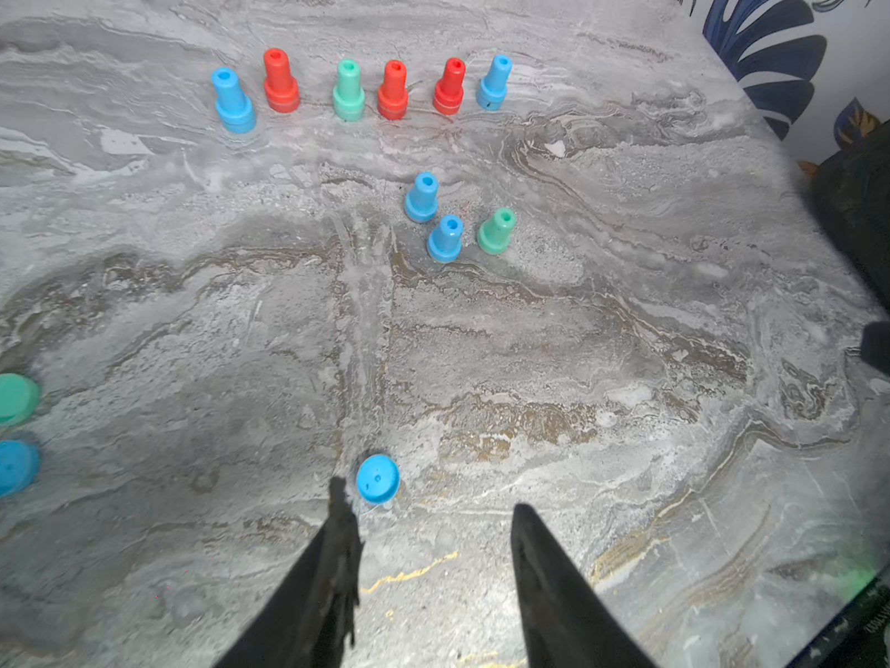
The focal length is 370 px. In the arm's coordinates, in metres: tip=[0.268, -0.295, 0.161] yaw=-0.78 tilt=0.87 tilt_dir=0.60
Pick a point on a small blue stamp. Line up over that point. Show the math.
Small blue stamp: pixel (377, 478)
Going straight down, the gripper lands at: (382, 496)
Gap right in the image ≈ -0.004 m
Gap up in the image ≈ 0.010 m
Image right, in the arm's axes = (cos(yaw), sin(yaw)) = (cos(-0.78), sin(-0.78)) = (0.711, -0.703)
Image up, in the arm's axes = (-sin(yaw), cos(yaw)) = (0.703, 0.711)
Move = gap right * image right + gap up * image up = -0.004 * (0.711, -0.703) + 0.010 * (0.703, 0.711) = (0.004, 0.010) m
Goal = tip + move = (0.268, -0.295) + (0.004, 0.010) = (0.272, -0.285) m
Length of the move = sqrt(0.004^2 + 0.010^2) = 0.011 m
Lined up before moving (within 0.02 m)? 0.011 < 0.02, so yes
